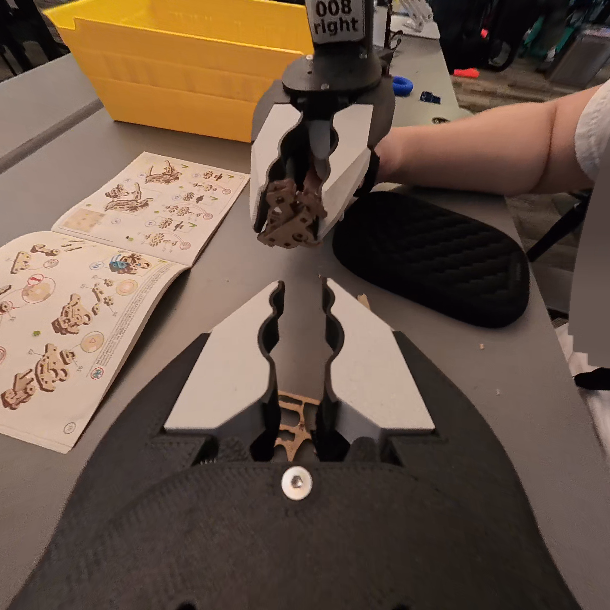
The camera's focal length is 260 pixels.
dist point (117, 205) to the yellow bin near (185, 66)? about 7.0 in
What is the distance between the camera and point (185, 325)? about 8.0 in
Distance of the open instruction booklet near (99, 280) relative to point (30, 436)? about 4.3 in
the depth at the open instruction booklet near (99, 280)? about 7.9 in
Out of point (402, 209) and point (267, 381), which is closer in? point (267, 381)
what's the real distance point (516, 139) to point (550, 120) about 1.7 in
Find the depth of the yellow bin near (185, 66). about 11.3 in
